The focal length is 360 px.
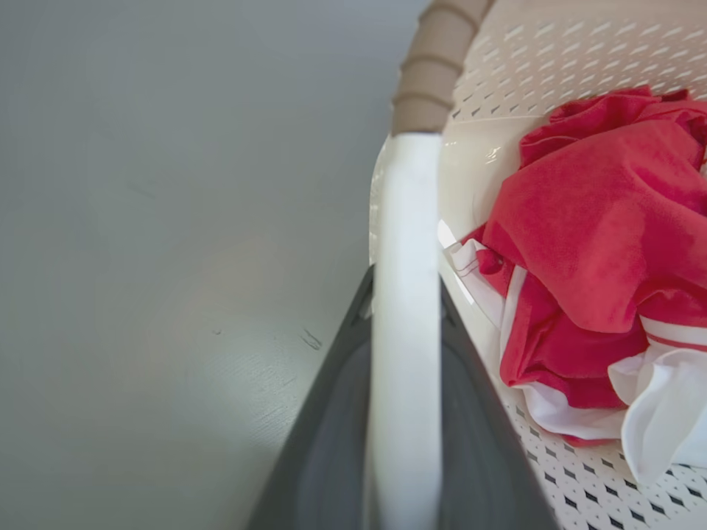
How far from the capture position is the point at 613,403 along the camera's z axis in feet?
0.594

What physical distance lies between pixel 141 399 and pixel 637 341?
29.3cm

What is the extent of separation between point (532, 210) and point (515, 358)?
0.273 feet

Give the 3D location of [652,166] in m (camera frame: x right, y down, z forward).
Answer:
(0.127, -0.042, 0.138)

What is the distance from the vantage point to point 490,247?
0.174 metres

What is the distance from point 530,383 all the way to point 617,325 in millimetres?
59

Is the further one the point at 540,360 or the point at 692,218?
the point at 540,360

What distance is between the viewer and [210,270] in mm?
233

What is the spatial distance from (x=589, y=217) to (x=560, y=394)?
0.105 metres

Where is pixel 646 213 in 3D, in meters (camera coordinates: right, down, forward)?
(0.121, -0.021, 0.135)

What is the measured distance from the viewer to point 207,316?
236mm

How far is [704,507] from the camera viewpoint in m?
0.134

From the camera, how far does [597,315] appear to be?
0.501 feet

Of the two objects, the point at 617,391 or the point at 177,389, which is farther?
the point at 177,389

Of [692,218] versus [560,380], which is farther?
[560,380]

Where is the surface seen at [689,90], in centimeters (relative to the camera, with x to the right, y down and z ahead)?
(17.9, -9.3, 16.5)

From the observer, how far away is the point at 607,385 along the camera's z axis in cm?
18.5

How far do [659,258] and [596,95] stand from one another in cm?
9.1

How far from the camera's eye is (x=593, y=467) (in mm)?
165

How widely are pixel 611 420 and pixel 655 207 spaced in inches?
4.46

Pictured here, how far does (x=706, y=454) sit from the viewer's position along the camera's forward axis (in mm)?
145
